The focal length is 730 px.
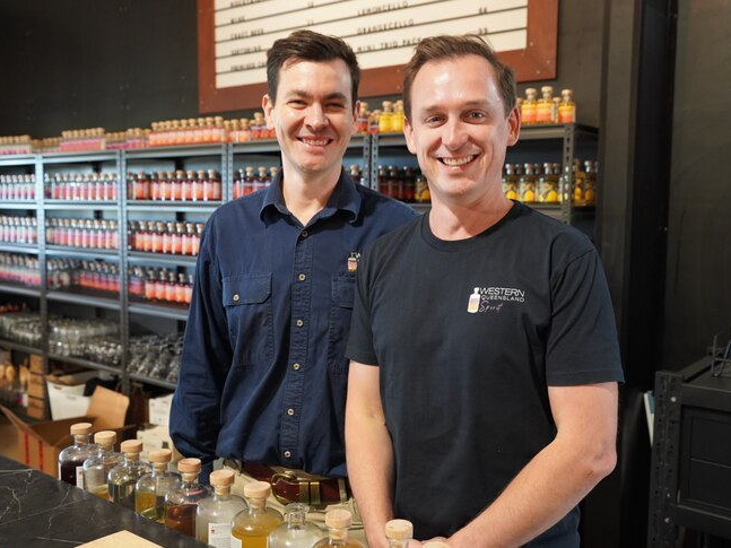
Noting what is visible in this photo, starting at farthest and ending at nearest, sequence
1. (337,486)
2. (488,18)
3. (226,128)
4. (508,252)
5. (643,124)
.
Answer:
(226,128), (488,18), (643,124), (337,486), (508,252)

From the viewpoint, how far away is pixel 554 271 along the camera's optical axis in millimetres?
1329

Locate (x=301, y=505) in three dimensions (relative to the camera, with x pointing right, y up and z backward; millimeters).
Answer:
(-106, -382, -1202)

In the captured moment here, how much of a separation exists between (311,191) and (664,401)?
1.45m

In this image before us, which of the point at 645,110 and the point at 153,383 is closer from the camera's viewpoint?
the point at 645,110

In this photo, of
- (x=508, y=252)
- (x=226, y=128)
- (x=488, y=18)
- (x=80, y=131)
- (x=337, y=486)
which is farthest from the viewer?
(x=80, y=131)

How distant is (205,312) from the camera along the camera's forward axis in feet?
6.44

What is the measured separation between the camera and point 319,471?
177 cm

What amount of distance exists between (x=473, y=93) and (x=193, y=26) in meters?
4.27

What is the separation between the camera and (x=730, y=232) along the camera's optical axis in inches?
121

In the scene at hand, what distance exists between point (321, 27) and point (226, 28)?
2.80ft

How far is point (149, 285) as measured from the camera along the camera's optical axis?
493cm

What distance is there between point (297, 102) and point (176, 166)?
12.2 ft

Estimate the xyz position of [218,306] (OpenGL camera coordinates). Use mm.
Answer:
(-393, -88, -1962)

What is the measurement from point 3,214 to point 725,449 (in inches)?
255

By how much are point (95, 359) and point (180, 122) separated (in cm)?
178

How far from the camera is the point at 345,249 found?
1.85m

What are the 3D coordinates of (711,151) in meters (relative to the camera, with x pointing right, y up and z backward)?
(1.50, 0.53, -3.10)

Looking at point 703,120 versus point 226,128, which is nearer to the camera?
point 703,120

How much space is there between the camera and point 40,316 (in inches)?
239

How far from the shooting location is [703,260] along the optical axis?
124 inches

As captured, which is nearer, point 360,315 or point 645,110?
point 360,315

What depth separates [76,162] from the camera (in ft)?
18.9
